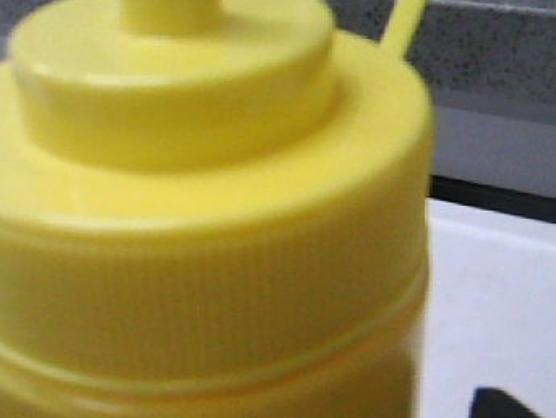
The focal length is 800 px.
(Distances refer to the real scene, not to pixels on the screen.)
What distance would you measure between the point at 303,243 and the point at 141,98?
0.022 meters

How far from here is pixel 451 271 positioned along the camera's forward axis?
33.7cm

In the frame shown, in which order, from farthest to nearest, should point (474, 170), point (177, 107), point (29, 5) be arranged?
point (29, 5) > point (474, 170) > point (177, 107)

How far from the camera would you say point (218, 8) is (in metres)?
0.092

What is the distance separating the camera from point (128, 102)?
0.080 meters

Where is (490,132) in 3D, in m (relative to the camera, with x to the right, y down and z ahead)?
(0.094, -0.034, 0.366)

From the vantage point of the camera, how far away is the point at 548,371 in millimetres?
287

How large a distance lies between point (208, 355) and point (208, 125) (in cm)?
2.3

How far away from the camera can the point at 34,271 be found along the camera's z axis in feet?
0.258

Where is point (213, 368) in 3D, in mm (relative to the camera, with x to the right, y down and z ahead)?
(-7, 16, 81)

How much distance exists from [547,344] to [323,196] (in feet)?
0.799

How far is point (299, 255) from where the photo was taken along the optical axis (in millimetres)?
79

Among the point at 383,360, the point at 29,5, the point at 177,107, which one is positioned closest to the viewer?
the point at 177,107

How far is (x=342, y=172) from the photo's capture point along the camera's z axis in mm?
83

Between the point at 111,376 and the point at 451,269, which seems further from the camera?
the point at 451,269

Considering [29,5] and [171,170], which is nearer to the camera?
[171,170]

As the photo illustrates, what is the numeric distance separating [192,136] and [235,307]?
0.70 inches

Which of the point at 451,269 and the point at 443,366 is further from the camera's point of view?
the point at 451,269

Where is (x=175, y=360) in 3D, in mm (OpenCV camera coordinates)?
(-10, 15, 80)

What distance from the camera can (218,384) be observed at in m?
0.082

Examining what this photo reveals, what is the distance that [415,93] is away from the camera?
0.353 ft

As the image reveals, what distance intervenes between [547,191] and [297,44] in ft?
1.015
